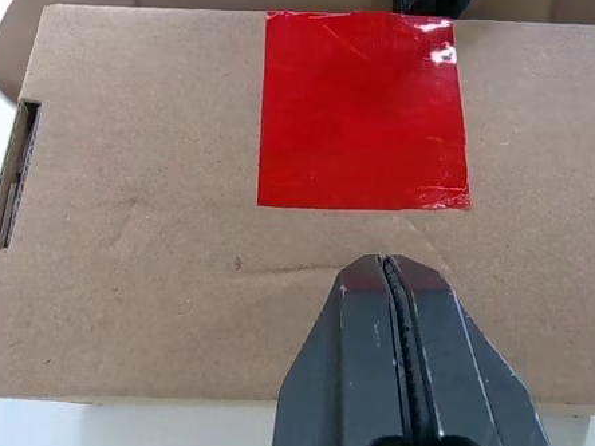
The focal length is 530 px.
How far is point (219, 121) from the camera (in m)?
0.117
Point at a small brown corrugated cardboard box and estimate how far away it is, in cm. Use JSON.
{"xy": [137, 277], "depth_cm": 10.4}
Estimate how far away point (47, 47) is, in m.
0.124
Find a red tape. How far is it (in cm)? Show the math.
Position in the image: (363, 133)
Edges: (263, 111), (461, 111)
Span in pixels = 461 - 263 = 198 px
True span ≈ 4.5 cm
Distance = focal length * true span / span in pixels = 530 * 4.5 / 198 = 12.0 cm
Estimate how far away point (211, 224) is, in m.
0.109
